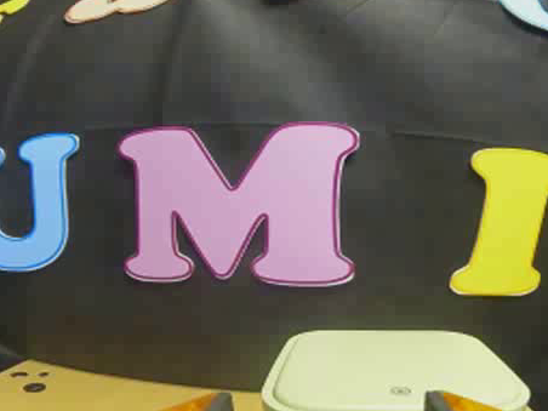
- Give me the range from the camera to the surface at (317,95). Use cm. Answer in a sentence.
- That's 51.0 centimetres.
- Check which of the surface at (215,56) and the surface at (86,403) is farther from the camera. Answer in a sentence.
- My answer is the surface at (86,403).
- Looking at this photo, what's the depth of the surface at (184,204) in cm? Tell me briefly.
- About 55.9 centimetres.
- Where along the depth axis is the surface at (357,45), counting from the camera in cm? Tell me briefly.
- Estimated at 49.0 centimetres.
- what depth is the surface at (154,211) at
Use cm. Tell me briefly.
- Around 56.7 centimetres.
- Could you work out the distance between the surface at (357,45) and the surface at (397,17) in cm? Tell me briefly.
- Somewhere around 9.5 centimetres.
